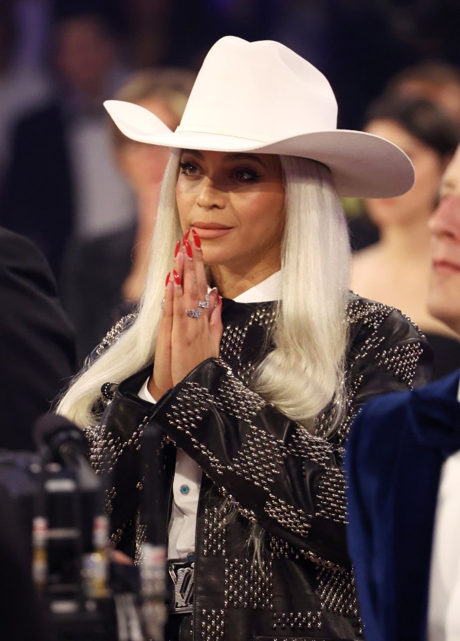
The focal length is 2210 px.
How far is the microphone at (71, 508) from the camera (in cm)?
308.4
